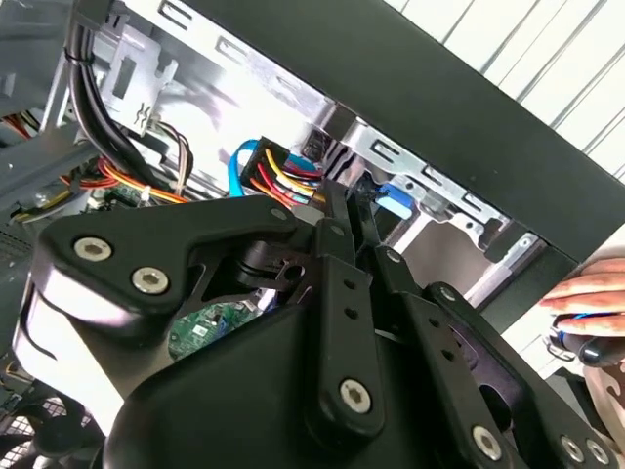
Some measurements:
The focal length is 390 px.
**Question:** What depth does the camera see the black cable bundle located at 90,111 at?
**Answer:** 19.3 cm

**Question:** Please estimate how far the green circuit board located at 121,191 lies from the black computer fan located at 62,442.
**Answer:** 22.2 cm

